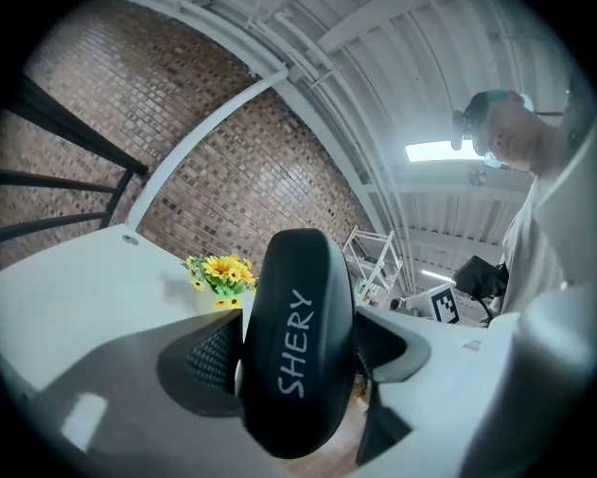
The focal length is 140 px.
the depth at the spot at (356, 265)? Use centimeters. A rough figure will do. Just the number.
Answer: 192
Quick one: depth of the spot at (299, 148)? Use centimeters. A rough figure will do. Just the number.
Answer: 139
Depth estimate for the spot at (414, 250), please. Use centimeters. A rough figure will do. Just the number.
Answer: 338
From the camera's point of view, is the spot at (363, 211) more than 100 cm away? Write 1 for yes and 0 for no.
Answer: 1
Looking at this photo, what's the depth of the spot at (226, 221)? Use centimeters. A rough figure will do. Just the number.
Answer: 115
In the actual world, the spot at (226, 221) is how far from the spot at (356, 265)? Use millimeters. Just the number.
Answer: 1710
